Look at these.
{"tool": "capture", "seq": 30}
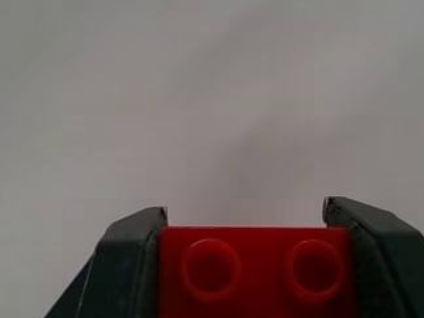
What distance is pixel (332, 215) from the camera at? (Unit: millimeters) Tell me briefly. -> Pixel (332, 215) sits about 90 mm away.
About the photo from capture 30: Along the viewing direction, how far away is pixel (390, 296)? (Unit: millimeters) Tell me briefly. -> 64 mm.
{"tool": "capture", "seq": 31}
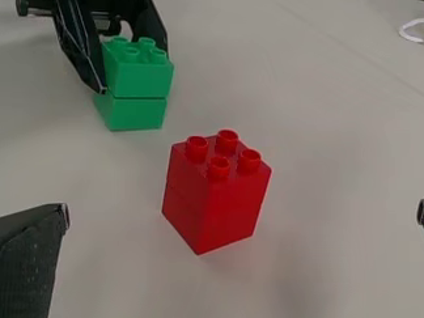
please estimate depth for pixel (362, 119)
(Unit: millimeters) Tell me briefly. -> 349 mm or so.
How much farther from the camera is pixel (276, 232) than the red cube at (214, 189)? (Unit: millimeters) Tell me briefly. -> Estimated 38 mm.
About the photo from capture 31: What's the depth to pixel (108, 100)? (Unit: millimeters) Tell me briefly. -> Somewhere near 278 mm.
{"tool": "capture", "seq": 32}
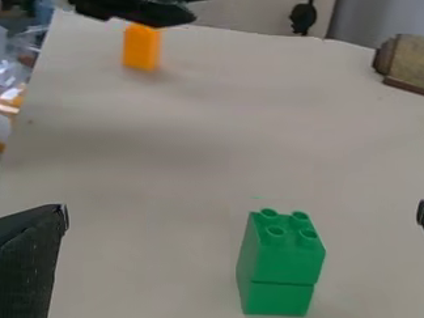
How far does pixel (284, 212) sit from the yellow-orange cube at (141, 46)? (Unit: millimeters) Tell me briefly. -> It's about 282 mm.
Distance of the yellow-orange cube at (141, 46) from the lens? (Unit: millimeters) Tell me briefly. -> The yellow-orange cube at (141, 46) sits about 532 mm away.
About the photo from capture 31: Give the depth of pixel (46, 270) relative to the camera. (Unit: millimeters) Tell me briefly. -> Its depth is about 91 mm.
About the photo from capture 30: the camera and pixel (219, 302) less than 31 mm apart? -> no
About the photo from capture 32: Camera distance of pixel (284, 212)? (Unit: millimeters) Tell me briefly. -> About 324 mm.
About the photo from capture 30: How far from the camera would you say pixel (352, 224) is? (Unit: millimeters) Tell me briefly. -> It's roughly 79 mm from the lens.
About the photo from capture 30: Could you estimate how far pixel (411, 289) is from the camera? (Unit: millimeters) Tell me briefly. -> Estimated at 63 mm.
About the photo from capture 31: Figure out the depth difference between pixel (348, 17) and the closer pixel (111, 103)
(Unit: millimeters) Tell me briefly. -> 273 mm farther.
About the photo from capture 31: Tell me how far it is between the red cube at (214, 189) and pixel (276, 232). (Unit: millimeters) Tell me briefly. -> That's roughly 52 mm.
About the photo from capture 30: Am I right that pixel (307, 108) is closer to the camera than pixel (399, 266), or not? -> no
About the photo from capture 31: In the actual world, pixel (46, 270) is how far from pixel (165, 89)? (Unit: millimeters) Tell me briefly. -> That's roughly 197 mm.
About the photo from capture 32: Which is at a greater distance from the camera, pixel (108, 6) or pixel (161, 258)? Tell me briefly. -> That would be pixel (108, 6).
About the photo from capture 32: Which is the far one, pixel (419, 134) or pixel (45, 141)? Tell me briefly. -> It's pixel (419, 134).
